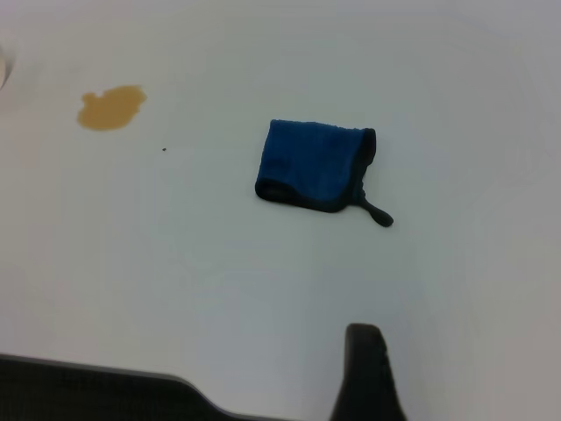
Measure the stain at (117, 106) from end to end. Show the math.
Real size: about 7.3 cm
Opposite edges: (78, 115), (142, 102)
Apparent size = sqrt((142 - 78)^2 + (115 - 102)^2) = 65 px
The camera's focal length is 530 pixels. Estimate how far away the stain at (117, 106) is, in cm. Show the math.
Depth = focal length * real size / apparent size = 530 * 7.3 / 65 = 59.5 cm
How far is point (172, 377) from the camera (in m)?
0.46
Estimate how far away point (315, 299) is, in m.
0.49
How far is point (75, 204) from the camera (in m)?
0.55
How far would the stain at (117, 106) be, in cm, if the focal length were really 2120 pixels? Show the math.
Depth = focal length * real size / apparent size = 2120 * 7.3 / 65 = 238.1 cm
